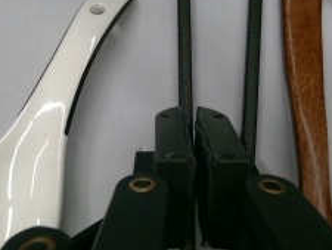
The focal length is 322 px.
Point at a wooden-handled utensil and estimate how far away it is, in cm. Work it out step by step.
Location: (304, 80)
Endpoints: (289, 94), (323, 92)
Size in pixels = sqrt((323 - 289)^2 + (94 - 92)^2) = 34 px
Physical size: about 1.2 cm
Depth = focal length * physical size / size in pixels = 322 * 1.2 / 34 = 11.4 cm
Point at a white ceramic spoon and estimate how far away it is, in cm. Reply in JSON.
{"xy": [14, 176], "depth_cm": 10.0}
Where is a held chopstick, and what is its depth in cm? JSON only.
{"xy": [183, 21], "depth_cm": 13.3}
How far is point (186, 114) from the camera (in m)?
0.105
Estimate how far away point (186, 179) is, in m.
0.072
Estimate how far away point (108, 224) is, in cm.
5.6
